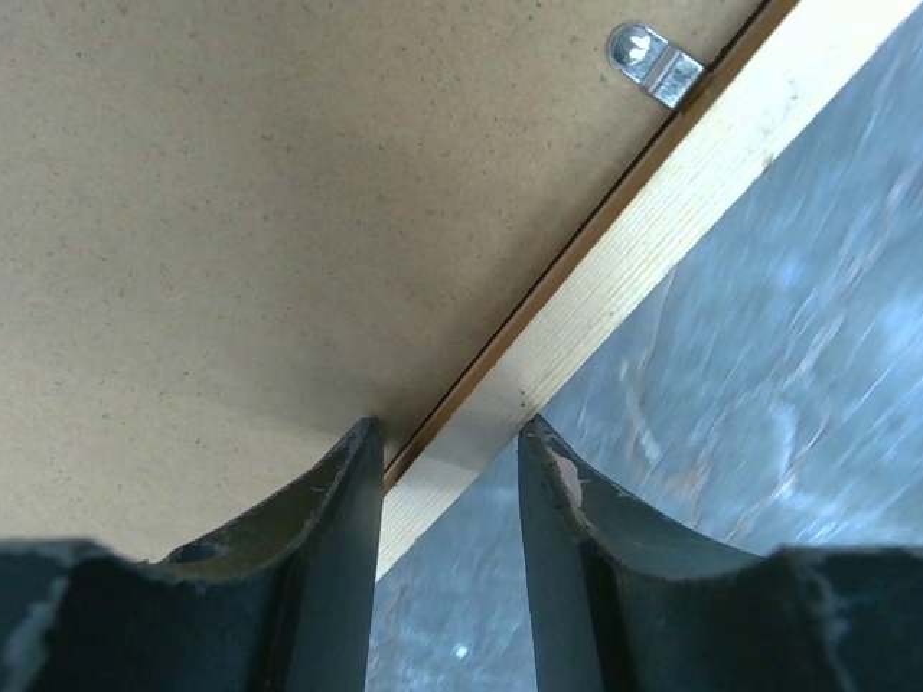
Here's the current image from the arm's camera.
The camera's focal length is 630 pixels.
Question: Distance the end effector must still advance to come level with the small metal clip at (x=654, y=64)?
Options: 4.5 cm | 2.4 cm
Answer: 2.4 cm

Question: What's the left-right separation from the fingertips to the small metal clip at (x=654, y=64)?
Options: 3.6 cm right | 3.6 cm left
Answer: 3.6 cm right

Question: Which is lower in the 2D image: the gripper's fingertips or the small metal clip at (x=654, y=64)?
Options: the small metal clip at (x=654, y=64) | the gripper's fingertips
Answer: the gripper's fingertips

